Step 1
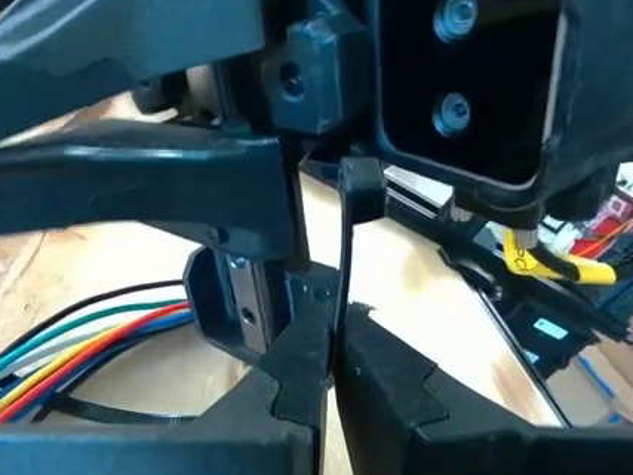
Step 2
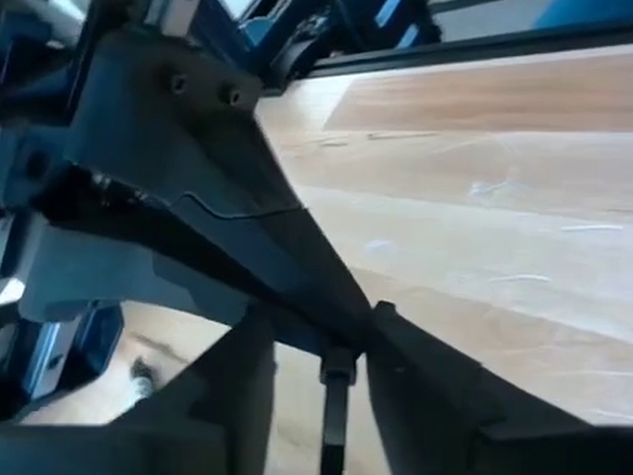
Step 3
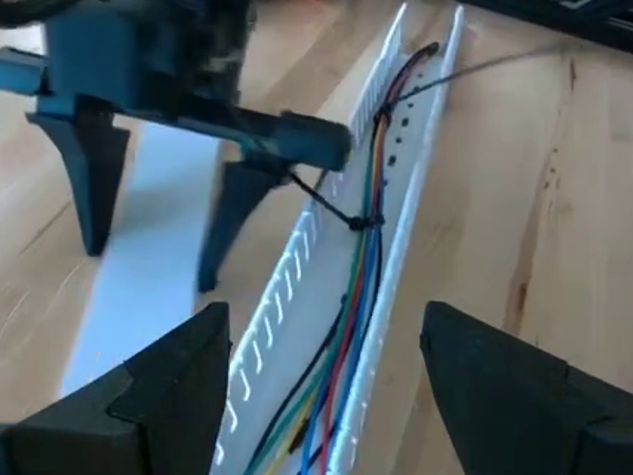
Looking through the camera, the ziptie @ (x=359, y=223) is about 12.1 in away.
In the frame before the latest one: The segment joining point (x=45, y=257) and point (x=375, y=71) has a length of 10.3 in.
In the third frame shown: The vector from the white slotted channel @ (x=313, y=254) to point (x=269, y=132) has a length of 3.6 in.
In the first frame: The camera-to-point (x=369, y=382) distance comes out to 2.9 in.
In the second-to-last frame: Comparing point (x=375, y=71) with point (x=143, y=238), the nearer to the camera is point (x=143, y=238).
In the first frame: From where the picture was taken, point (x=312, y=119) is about 4.1 in away.
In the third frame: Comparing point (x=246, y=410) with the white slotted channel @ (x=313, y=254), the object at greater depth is the white slotted channel @ (x=313, y=254).
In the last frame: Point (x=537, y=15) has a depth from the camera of 21.3 in.
